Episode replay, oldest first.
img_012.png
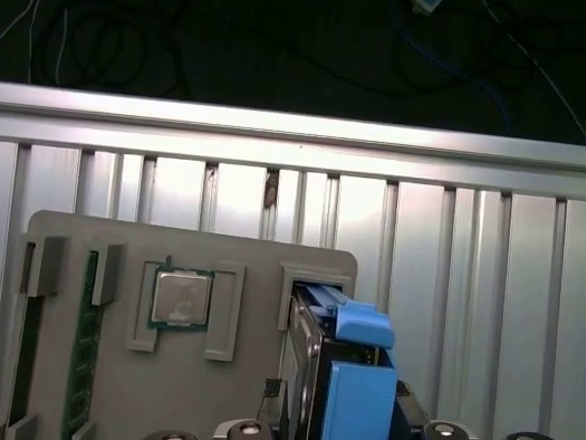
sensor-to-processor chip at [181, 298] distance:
10.6 inches
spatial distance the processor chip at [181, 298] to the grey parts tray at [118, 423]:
3.5 inches
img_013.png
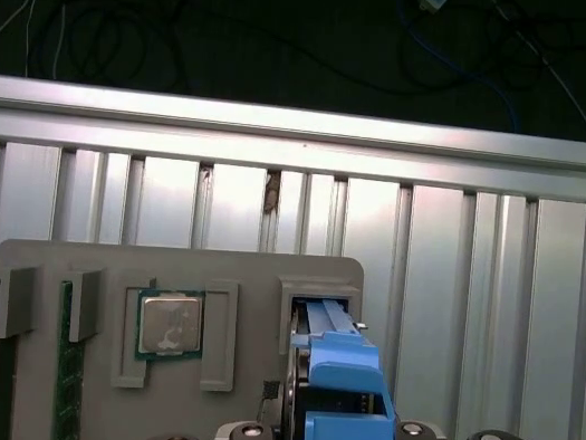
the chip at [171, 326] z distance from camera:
9.4 inches
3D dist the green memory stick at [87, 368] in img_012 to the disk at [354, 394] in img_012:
7.9 inches
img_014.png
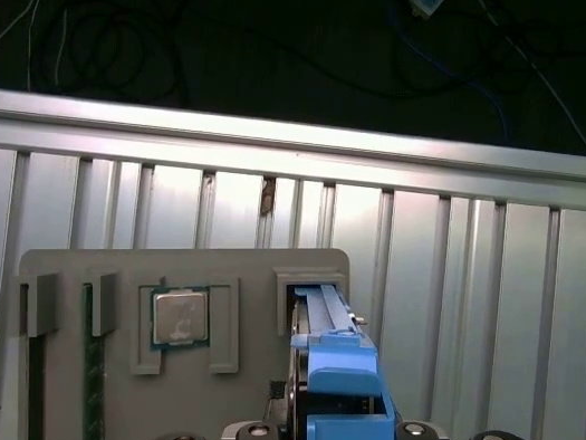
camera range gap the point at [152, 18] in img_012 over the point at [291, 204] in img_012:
32.7 inches
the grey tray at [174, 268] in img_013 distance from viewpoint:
9.6 inches
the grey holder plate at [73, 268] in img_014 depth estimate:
10.9 inches
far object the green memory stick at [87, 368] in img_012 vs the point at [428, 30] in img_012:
The point at [428, 30] in img_012
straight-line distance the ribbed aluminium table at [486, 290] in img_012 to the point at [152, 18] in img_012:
43.6 inches
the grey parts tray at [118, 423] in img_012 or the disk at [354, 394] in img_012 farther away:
The grey parts tray
